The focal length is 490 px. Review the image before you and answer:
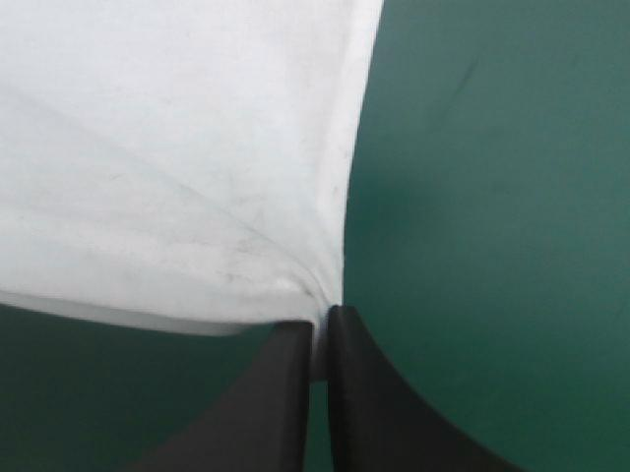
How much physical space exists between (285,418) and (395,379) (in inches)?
0.90

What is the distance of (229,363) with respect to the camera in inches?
7.83

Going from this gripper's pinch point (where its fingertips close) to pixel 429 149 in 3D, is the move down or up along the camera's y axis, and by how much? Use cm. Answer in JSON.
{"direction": "up", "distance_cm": 5.6}

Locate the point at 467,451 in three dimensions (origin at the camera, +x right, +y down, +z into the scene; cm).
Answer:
(2.0, 3.1, 6.4)

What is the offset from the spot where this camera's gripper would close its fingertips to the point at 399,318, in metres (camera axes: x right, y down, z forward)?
(0.033, 0.010, 0.073)

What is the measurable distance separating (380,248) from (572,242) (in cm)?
7.3

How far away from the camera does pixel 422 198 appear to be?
18.5 centimetres

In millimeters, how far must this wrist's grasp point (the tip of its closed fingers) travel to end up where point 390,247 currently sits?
75

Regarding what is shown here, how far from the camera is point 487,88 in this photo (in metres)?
0.18

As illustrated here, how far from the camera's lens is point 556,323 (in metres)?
0.19

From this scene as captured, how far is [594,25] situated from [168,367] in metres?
0.21

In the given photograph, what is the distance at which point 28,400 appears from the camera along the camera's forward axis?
20.7 cm

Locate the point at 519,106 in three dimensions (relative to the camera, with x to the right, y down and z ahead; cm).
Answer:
(7.4, -3.9, 17.6)

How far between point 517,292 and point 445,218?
0.04 metres

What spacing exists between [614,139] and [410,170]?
0.07m

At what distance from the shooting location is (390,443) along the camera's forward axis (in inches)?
2.57

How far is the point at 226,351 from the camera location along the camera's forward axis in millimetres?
197

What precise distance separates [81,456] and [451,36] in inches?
9.06

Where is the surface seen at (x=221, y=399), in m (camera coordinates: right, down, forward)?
(-0.015, 0.030, 0.078)

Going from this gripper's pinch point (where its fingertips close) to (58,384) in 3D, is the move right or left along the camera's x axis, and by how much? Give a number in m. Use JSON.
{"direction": "left", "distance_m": 0.107}

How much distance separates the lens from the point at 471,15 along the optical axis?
17.1 centimetres

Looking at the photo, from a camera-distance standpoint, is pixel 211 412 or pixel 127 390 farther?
pixel 127 390

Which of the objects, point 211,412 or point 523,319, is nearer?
point 211,412

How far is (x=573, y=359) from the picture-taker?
0.646ft

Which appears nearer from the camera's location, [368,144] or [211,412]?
[211,412]
